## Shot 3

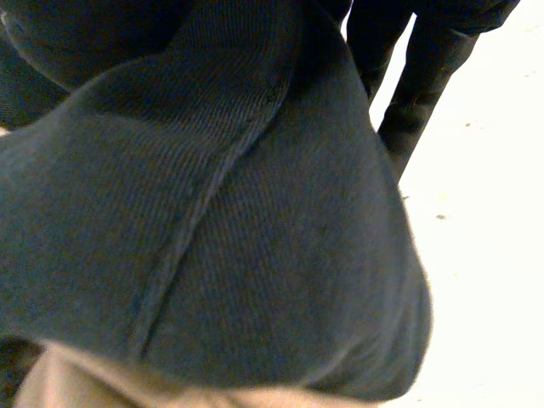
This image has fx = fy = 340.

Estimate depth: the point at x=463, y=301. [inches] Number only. 17.4
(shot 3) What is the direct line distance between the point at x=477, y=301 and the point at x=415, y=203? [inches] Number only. 5.9
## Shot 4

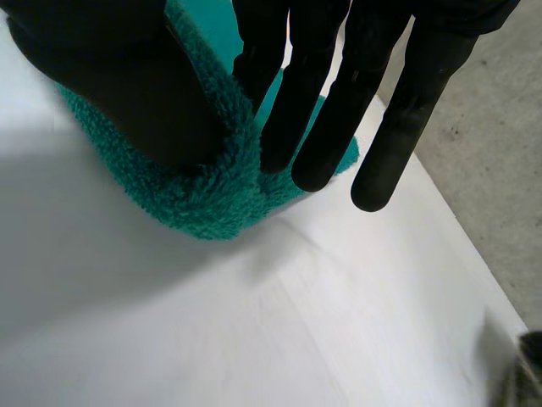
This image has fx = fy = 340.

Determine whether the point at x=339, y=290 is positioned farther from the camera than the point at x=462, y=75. No.
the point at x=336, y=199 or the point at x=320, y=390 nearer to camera point at x=320, y=390
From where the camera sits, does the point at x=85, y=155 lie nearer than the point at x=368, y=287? Yes.
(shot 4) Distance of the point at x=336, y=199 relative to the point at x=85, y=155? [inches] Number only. 7.5
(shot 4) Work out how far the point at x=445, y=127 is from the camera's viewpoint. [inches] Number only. 23.6
